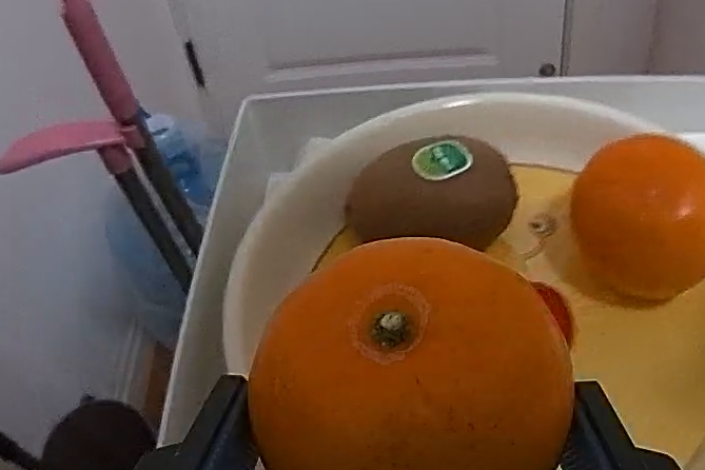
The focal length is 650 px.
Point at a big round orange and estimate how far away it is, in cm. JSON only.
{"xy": [411, 393], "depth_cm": 8.8}
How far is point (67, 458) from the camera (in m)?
0.710
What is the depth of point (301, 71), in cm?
127.5
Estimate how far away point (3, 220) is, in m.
0.695
